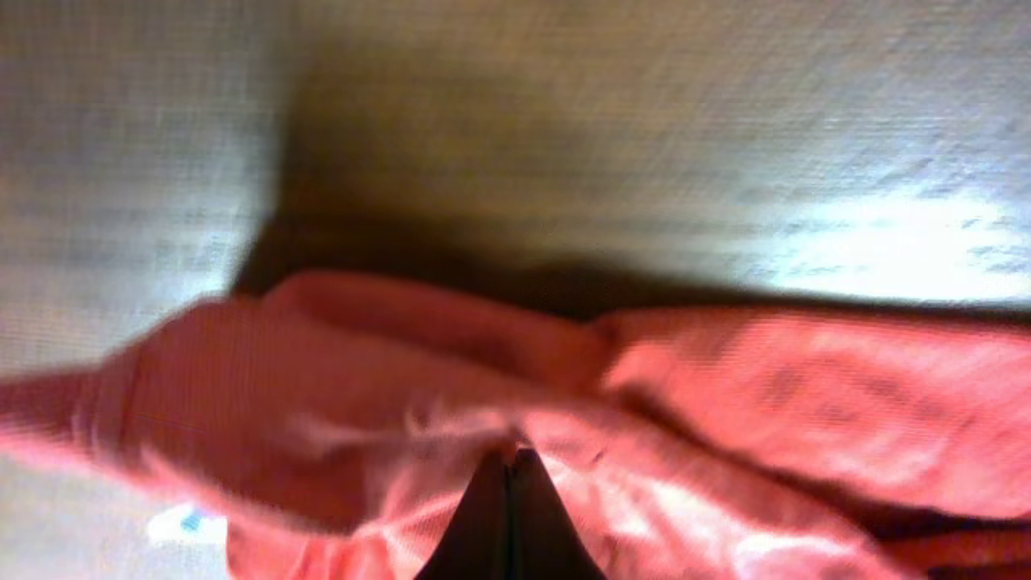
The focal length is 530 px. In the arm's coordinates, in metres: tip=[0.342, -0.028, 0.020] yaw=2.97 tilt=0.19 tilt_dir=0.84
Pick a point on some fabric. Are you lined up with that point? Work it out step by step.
Fabric: at (753, 435)
Spot straight below the gripper: (526, 363)
Offset right in the image: about 0.048 m
Offset up in the image: about -0.002 m
Image right, in the arm's axes = (cos(yaw), sin(yaw)) = (cos(2.97), sin(2.97)) = (-0.985, 0.171)
Image up, in the arm's axes = (-sin(yaw), cos(yaw)) = (-0.171, -0.985)
Move = offset right * image right + offset up * image up = 0.048 * (-0.985, 0.171) + (-0.002) * (-0.171, -0.985) = (-0.047, 0.010) m
New position = tip + move = (0.342, -0.028) + (-0.047, 0.010) = (0.295, -0.018) m
Distance to move = sqrt((-0.047)^2 + 0.010^2) = 0.048 m
Lined up (within 0.02 m)? 0.048 >= 0.02, so no
